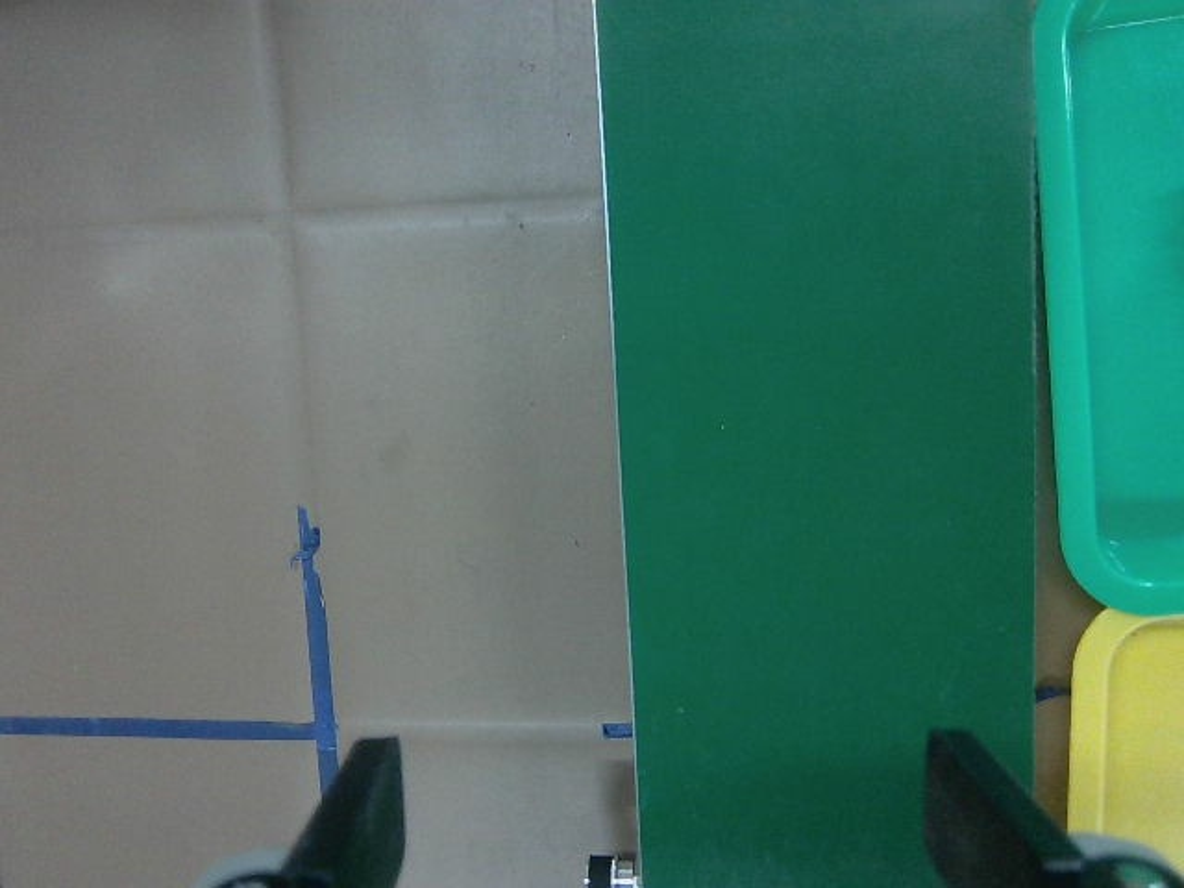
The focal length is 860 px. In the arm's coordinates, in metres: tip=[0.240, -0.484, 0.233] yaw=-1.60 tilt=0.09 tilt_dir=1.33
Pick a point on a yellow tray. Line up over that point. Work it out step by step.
Yellow tray: pixel (1129, 666)
Spot straight below the gripper: (669, 567)
Error right in the image ≈ 0.202 m
Error up in the image ≈ -0.059 m
Image right, in the arm's axes = (cos(yaw), sin(yaw)) = (cos(-1.60), sin(-1.60)) = (-0.029, -1.000)
Image up, in the arm's axes = (-sin(yaw), cos(yaw)) = (1.000, -0.029)
Move = error right * image right + error up * image up = 0.202 * (-0.029, -1.000) + (-0.059) * (1.000, -0.029) = (-0.065, -0.200) m
Goal = tip + move = (0.240, -0.484) + (-0.065, -0.200) = (0.175, -0.684) m
Length of the move = sqrt((-0.065)^2 + (-0.200)^2) = 0.210 m
Lined up already (within 0.02 m)? 0.210 >= 0.02, so no
